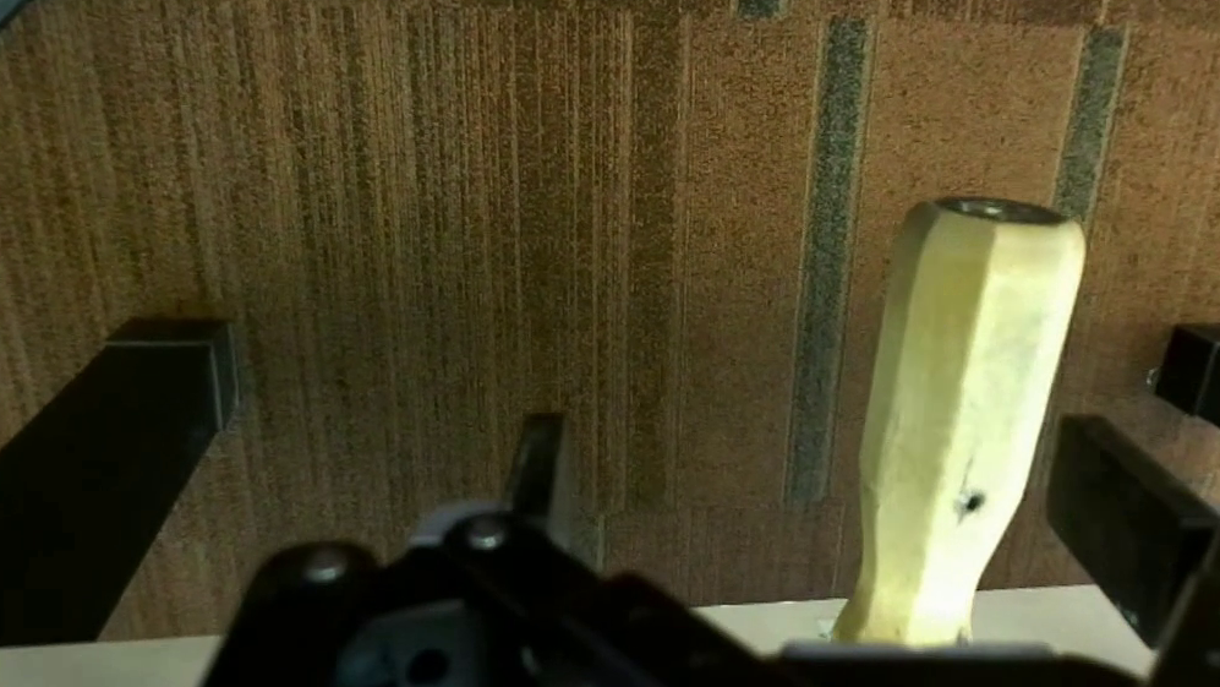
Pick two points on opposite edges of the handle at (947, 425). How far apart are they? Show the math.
Actual span ≈ 3.5 cm
Endpoints: (866, 408), (1036, 445)
Span in pixels = √((1036 - 866)² + (445 - 408)²) = 174 px
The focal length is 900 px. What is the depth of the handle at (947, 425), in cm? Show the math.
Distance = focal length · actual span / span in pixels = 900 · 3.5 / 174 = 18.1 cm
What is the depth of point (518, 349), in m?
1.065
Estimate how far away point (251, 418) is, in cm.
104.3
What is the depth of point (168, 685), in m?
0.446
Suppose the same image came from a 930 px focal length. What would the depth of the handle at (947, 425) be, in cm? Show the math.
Distance = focal length · actual span / span in pixels = 930 · 3.5 / 174 = 18.7 cm
